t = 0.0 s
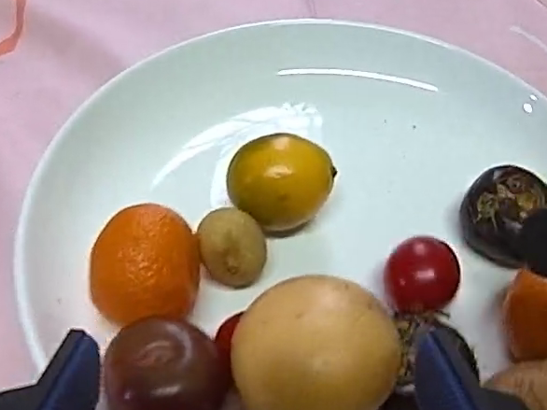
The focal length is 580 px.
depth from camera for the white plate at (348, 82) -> 29.2 cm
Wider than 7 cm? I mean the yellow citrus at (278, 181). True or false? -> False
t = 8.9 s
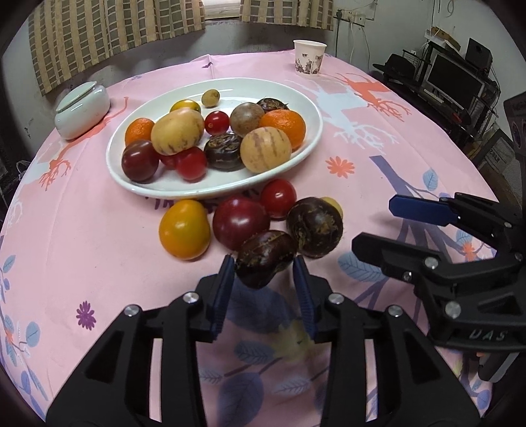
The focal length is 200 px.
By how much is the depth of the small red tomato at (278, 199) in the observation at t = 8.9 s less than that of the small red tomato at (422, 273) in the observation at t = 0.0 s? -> 4.2 cm
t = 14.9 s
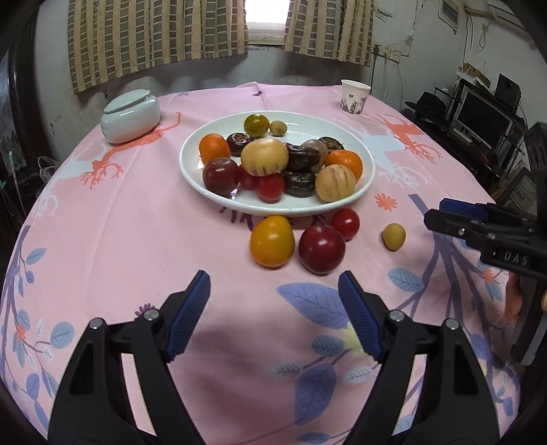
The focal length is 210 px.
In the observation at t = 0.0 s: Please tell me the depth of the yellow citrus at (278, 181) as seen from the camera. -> 21.5 cm
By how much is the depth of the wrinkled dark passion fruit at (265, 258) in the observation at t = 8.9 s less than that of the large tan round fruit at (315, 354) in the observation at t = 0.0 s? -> 2.6 cm
